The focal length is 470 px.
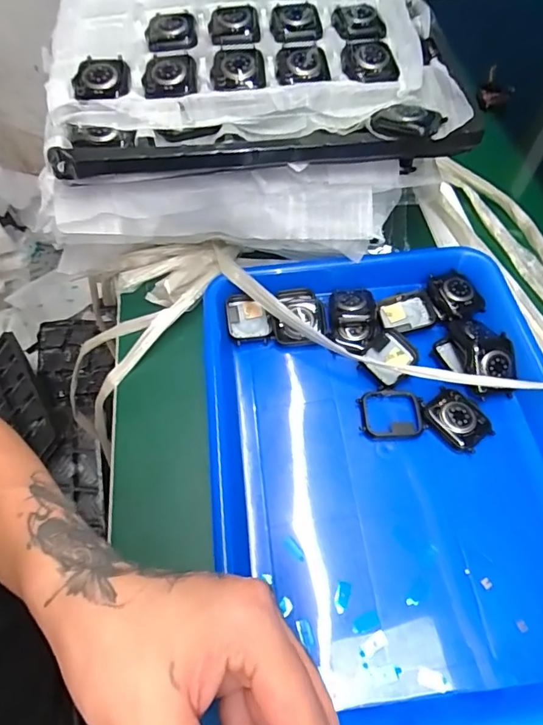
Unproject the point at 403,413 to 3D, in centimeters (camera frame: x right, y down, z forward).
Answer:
(9.7, 3.8, 34.4)

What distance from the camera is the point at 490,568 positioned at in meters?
0.294

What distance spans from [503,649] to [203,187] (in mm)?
363

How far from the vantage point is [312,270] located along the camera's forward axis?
0.402m

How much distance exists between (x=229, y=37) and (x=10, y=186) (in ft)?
3.841

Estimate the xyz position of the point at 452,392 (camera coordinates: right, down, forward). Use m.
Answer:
(0.135, 0.022, 0.348)

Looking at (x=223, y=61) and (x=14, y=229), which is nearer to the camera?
(x=223, y=61)

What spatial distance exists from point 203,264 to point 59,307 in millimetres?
1079

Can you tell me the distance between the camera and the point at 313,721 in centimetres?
16.0

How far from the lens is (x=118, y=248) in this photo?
423mm

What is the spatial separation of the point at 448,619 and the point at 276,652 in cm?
16.3

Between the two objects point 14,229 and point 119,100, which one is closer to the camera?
point 119,100

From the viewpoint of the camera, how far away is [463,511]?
31.1 centimetres

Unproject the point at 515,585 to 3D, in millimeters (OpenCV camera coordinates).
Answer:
(150, 137, 287)

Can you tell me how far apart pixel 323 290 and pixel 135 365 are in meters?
0.172

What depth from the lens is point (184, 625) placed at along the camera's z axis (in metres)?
0.173

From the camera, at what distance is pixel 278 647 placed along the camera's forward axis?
17.0cm

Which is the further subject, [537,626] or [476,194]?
[476,194]

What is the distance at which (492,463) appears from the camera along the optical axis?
0.326m

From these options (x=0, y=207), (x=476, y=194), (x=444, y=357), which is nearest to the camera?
(x=444, y=357)

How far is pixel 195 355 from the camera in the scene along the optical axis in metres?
0.406

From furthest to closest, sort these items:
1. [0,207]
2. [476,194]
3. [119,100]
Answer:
[0,207], [476,194], [119,100]

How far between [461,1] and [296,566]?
0.900m
